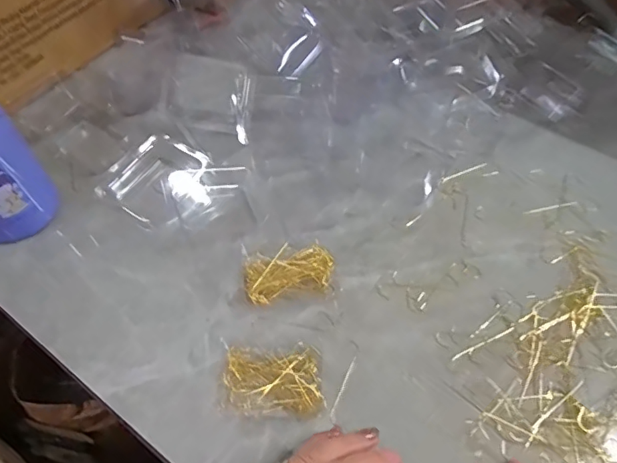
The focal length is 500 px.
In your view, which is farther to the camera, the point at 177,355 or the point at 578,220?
the point at 578,220

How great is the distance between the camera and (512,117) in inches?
19.76

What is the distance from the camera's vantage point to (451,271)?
413mm

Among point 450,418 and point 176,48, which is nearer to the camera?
point 450,418

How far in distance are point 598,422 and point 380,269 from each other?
0.584 ft

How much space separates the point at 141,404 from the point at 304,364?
12.2cm

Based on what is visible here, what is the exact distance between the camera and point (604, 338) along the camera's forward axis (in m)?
0.381

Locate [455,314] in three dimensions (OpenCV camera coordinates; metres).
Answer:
(0.113, 0.064, 0.392)

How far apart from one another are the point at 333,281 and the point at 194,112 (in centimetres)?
24.7

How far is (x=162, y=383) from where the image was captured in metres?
0.360

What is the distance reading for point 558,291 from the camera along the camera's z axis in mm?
402

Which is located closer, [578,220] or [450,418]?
[450,418]

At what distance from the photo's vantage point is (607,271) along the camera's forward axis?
41.0 cm

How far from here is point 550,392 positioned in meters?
0.357

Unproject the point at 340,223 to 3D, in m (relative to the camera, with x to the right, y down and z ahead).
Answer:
(0.027, -0.007, 0.441)

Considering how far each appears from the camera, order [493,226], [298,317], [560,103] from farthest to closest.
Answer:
[560,103], [493,226], [298,317]

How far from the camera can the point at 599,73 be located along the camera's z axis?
0.531 metres

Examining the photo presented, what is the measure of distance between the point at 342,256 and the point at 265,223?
7.5 cm

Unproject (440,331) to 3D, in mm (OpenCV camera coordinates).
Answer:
(99, 76, 383)

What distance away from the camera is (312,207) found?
1.475 ft

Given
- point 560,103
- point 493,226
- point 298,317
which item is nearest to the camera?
point 298,317

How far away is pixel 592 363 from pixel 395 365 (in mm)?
139

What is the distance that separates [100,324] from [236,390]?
12.7cm
